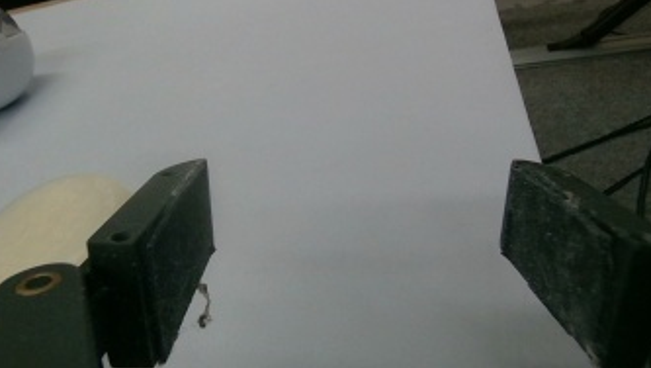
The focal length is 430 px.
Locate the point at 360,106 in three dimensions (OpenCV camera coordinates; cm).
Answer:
(1.7, -3.8, 20.7)

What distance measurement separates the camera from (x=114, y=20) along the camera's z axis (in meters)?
0.399

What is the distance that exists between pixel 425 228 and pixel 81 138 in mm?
213

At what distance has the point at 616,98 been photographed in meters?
1.059

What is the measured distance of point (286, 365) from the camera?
0.433ft

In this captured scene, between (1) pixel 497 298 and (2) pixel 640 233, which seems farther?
(1) pixel 497 298

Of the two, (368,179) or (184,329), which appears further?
(368,179)

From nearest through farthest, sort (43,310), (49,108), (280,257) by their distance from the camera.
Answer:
(43,310)
(280,257)
(49,108)

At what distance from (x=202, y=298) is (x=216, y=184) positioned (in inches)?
2.23

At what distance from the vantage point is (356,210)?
16.4 centimetres

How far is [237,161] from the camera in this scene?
199mm

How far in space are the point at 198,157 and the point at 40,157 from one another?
11.5 cm

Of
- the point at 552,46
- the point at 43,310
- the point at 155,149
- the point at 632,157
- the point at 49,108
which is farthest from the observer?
the point at 552,46

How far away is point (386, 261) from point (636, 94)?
1203 millimetres

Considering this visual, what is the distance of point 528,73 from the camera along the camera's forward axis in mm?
1205

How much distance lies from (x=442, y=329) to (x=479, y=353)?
0.038ft

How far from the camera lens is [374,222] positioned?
0.159 metres

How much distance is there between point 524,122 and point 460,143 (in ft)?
0.097

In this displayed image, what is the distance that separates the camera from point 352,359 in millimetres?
129

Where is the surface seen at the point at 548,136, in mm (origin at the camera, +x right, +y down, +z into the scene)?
(550, -119, 1042)

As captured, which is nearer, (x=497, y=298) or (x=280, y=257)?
(x=497, y=298)

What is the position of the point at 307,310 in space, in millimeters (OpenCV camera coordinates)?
(-6, 42, 142)

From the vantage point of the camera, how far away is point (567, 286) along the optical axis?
7.8 cm
